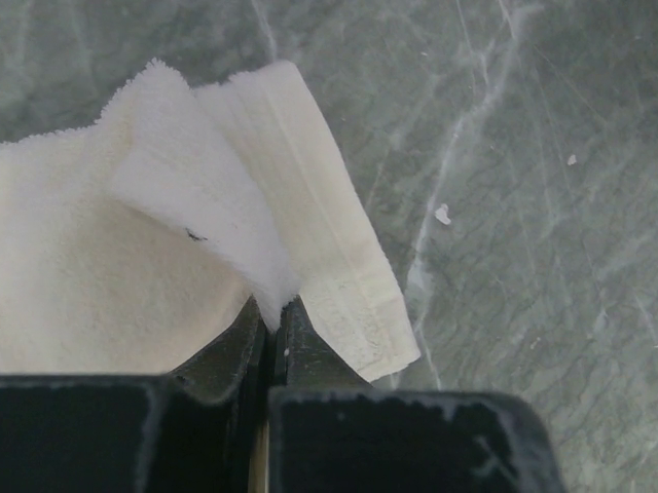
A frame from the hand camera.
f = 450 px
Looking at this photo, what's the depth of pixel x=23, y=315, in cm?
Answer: 15.7
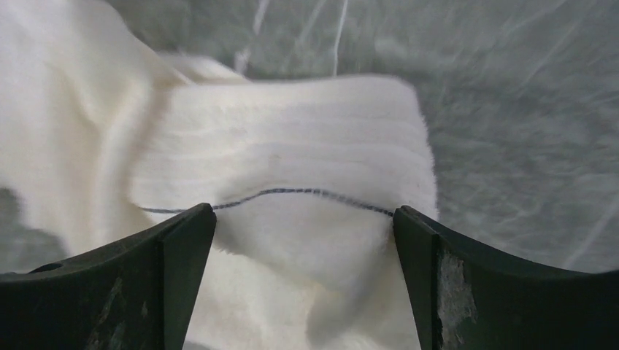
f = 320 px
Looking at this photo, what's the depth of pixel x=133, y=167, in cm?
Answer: 16.8
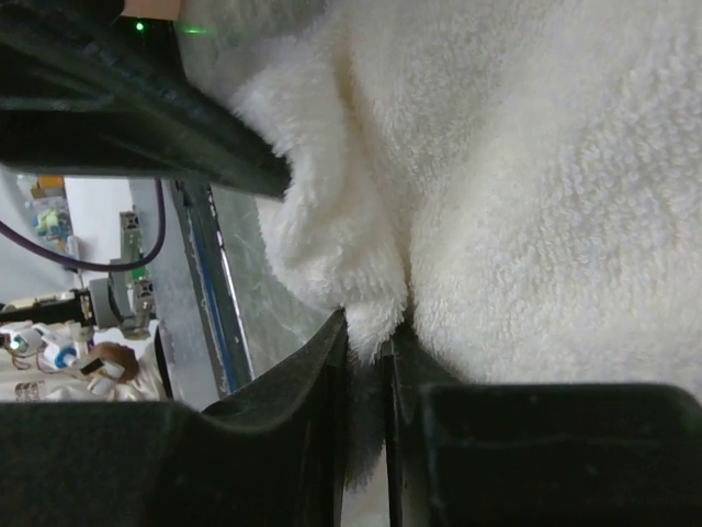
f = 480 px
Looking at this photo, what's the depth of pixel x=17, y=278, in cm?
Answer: 255.3
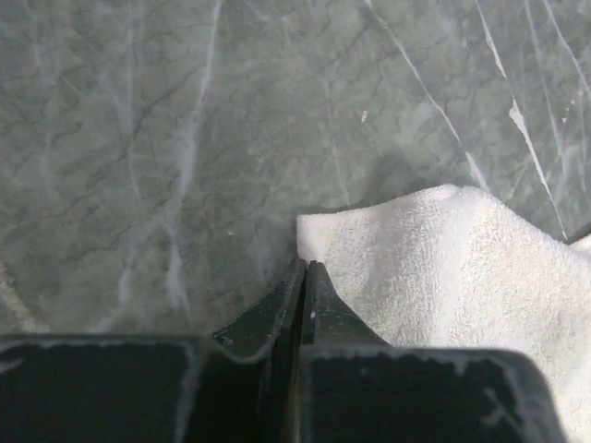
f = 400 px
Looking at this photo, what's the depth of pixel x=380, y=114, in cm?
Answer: 16.8
